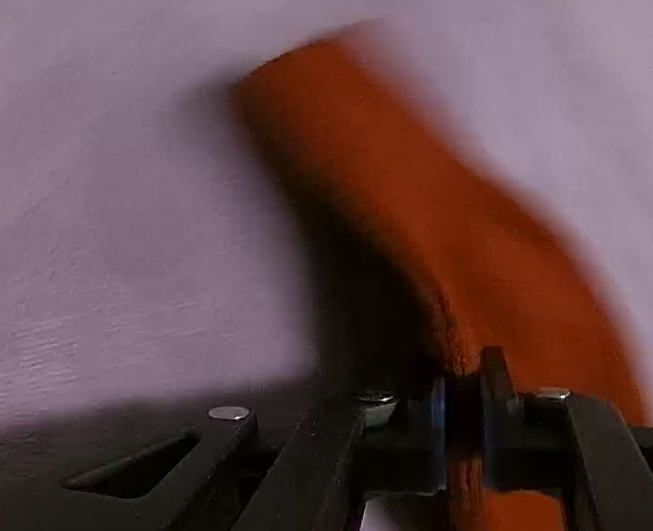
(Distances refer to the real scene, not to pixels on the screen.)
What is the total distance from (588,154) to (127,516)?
0.225 m

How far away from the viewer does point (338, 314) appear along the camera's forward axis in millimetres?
153

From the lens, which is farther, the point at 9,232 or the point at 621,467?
the point at 9,232

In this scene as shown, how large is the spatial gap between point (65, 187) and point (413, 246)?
77mm

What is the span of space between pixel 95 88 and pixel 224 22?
0.040m

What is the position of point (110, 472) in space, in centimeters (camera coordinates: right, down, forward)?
(-3.0, 2.8, 8.4)

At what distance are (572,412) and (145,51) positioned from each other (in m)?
0.112

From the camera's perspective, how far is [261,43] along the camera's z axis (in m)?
0.160

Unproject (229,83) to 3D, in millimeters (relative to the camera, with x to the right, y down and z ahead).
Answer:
(-24, -42, 152)

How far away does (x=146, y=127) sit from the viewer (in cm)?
13.6

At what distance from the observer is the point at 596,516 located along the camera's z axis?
0.066 meters

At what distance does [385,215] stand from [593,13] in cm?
21.1

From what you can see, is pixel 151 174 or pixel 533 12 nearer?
pixel 151 174

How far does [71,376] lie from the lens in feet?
0.376

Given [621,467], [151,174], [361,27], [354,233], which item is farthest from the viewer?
[361,27]

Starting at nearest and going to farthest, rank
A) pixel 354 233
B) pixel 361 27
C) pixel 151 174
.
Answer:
pixel 151 174 → pixel 354 233 → pixel 361 27

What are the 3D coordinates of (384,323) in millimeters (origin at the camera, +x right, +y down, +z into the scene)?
(13, 14, 157)

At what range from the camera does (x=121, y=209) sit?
0.422ft

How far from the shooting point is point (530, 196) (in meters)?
0.211

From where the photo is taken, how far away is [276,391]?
0.460 ft

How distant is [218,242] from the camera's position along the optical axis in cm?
14.0

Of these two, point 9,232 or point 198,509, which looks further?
point 9,232

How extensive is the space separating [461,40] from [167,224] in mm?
129
